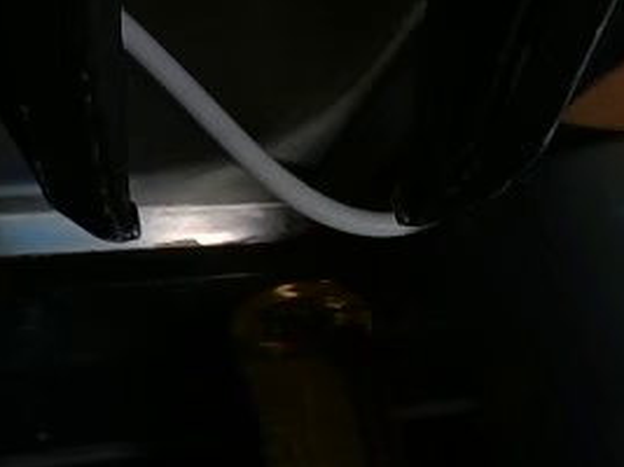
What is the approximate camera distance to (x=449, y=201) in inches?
4.02

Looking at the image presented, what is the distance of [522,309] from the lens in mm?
378

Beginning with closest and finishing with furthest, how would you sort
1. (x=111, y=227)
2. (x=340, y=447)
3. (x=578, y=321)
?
(x=111, y=227) < (x=578, y=321) < (x=340, y=447)

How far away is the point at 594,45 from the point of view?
0.081m

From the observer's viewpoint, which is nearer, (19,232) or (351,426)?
(19,232)

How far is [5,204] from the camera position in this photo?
0.368m

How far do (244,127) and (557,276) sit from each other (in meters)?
0.137

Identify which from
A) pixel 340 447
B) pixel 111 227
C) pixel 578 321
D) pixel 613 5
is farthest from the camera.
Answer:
pixel 340 447

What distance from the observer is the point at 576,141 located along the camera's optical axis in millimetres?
387

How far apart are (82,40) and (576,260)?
1.049ft

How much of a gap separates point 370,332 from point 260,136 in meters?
0.136

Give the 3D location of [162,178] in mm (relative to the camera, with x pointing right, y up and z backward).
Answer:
(-62, 22, -389)

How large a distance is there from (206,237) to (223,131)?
0.054 meters

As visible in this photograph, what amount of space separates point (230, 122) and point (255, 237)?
0.062 metres

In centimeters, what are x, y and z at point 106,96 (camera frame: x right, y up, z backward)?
(-1.9, 1.3, -8.8)

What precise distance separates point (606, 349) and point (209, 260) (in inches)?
6.68

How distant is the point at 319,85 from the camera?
0.385 meters

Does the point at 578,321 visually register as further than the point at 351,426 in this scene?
No

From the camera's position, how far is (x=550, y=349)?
0.369m

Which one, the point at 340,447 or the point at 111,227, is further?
the point at 340,447

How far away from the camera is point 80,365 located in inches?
17.61

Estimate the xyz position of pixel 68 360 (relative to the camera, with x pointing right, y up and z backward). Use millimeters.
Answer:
(-118, -62, -443)

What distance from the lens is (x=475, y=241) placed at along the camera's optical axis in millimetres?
396
